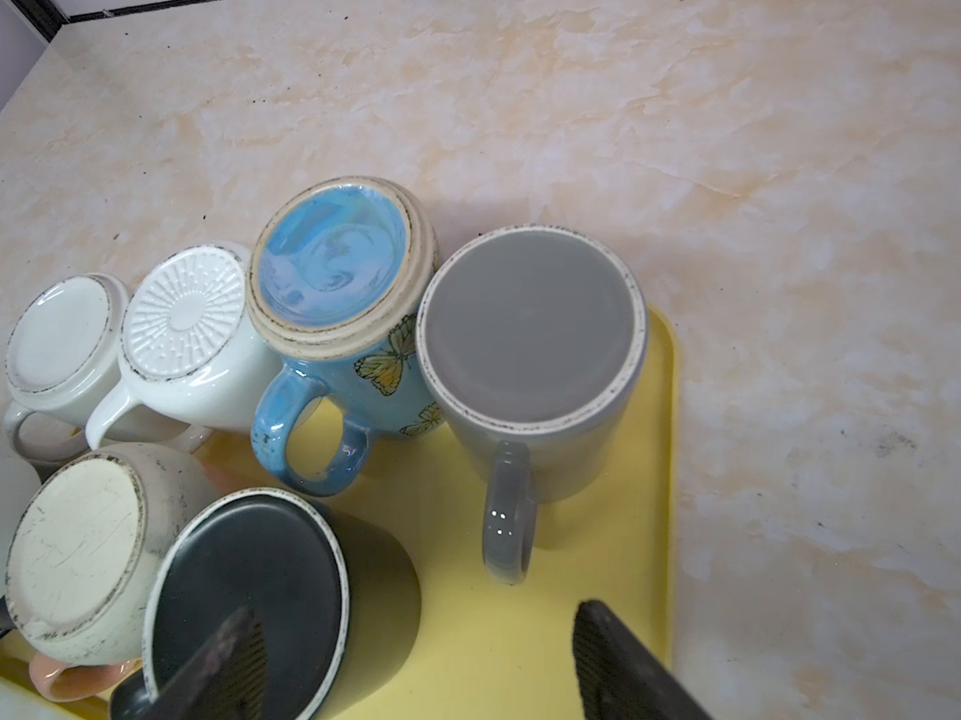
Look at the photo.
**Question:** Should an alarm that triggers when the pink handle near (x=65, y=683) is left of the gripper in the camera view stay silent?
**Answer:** no

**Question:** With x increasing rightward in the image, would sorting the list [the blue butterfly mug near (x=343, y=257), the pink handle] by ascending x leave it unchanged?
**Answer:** no

